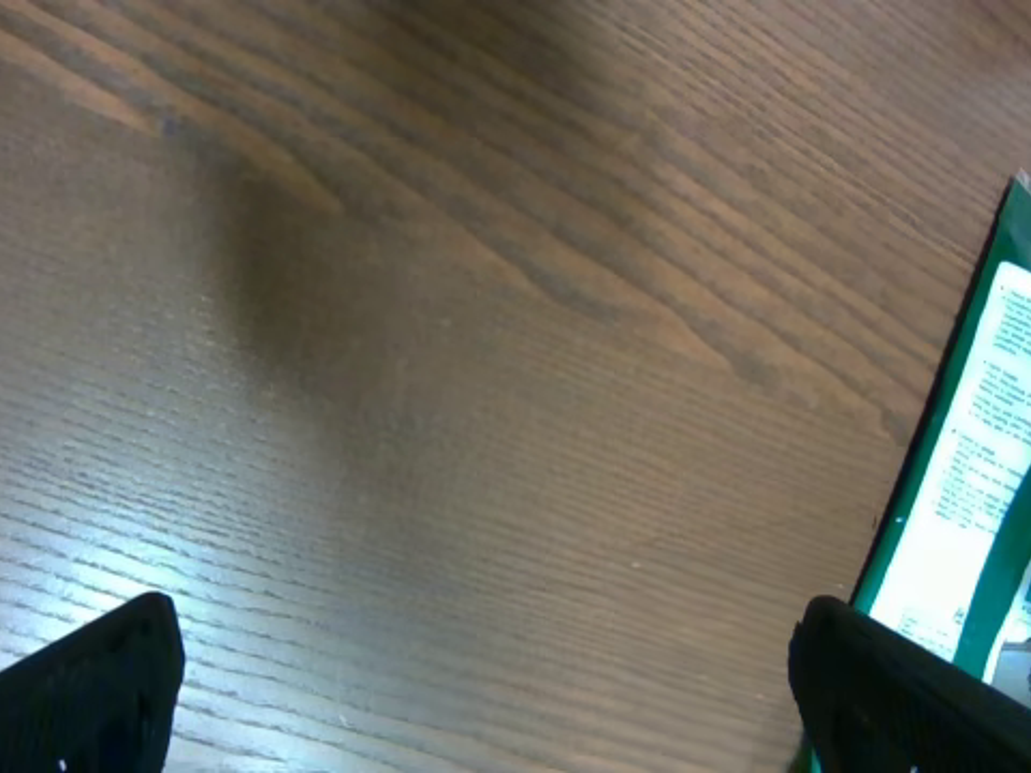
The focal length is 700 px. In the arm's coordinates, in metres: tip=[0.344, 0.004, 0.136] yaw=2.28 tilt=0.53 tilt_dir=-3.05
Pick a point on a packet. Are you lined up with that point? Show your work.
Packet: at (1014, 473)
Going straight down, the gripper lands at: (341, 472)
Offset right in the image ≈ 0.299 m
Offset up in the image ≈ -0.010 m
Image right, in the arm's axes = (cos(yaw), sin(yaw)) = (cos(2.28), sin(2.28)) = (-0.651, 0.759)
Image up, in the arm's axes = (-sin(yaw), cos(yaw)) = (-0.759, -0.651)
Move = offset right × image right + offset up × image up = 0.299 × (-0.651, 0.759) + (-0.010) × (-0.759, -0.651) = (-0.187, 0.233) m
Goal = tip + move = (0.344, 0.004) + (-0.187, 0.233) = (0.157, 0.237) m
Length of the move = √((-0.187)² + 0.233²) = 0.299 m
Lined up (within 0.02 m)? 0.299 ≥ 0.02, so no
